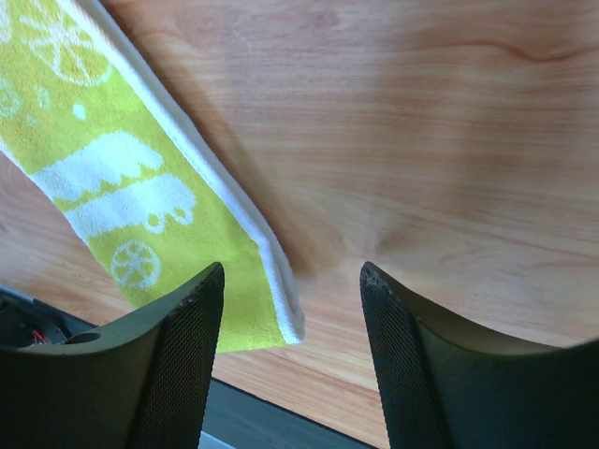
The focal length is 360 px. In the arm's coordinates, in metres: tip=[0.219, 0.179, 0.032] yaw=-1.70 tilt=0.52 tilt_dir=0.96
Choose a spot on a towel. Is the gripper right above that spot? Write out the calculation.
Towel: at (92, 126)
Spot straight below the gripper: (314, 243)
Offset right in the picture ≈ -0.109 m
Offset up in the picture ≈ 0.042 m
Picture right, in the arm's axes = (cos(yaw), sin(yaw)) = (cos(-1.70), sin(-1.70)) = (-0.129, -0.992)
Picture up, in the arm's axes = (-sin(yaw), cos(yaw)) = (0.992, -0.129)
Move = offset right × picture right + offset up × picture up = -0.109 × (-0.129, -0.992) + 0.042 × (0.992, -0.129) = (0.056, 0.103) m
Target = tip + move = (0.219, 0.179) + (0.056, 0.103) = (0.275, 0.282) m
Distance to move = √(0.056² + 0.103²) = 0.117 m
Lined up (within 0.02 m)? 0.117 ≥ 0.02, so no
